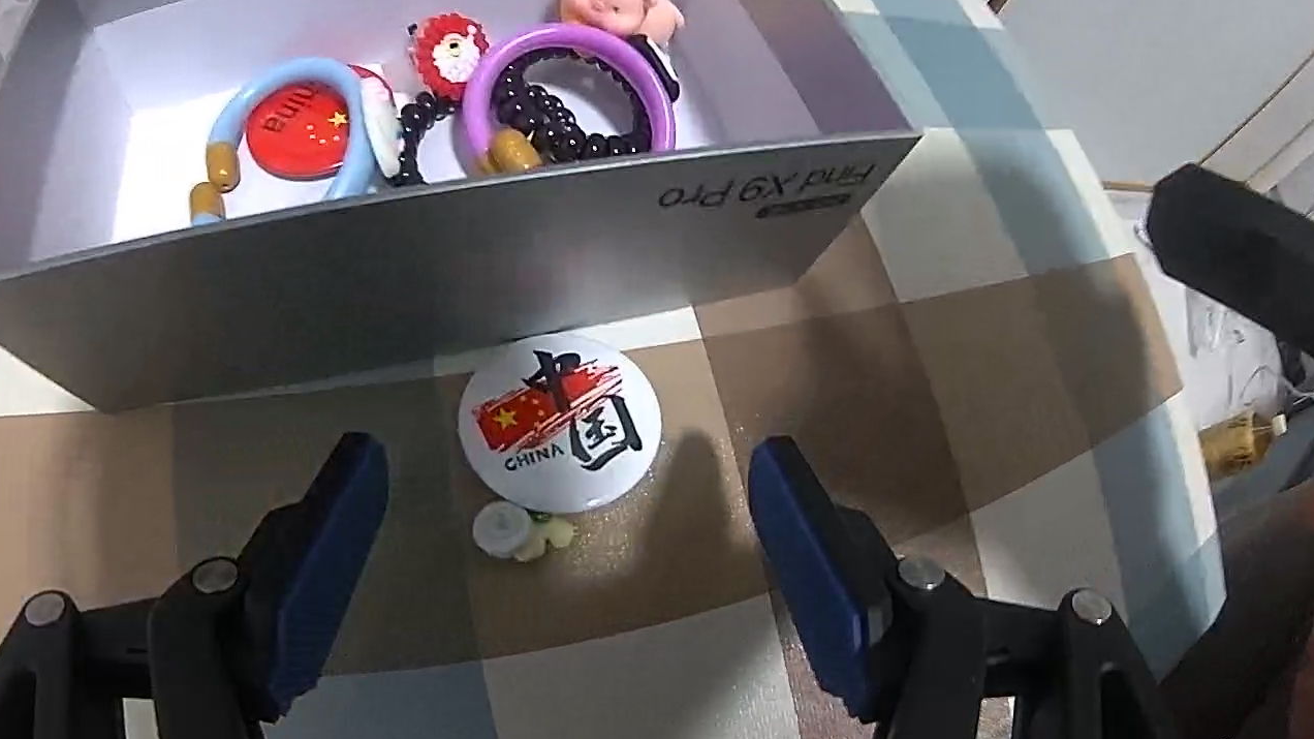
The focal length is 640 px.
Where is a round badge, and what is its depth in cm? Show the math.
Location: (557, 423)
Endpoints: (475, 471), (645, 376)
Size in the image = sqrt((645 - 475)^2 + (471 - 376)^2) = 195 px
Actual size: about 4.2 cm
Depth = focal length * actual size / size in the image = 640 * 4.2 / 195 = 13.8 cm
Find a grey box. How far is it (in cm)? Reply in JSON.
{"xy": [747, 208], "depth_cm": 11.3}
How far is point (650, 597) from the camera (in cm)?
12.2
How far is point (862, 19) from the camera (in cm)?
22.1
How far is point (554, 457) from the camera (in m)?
0.124
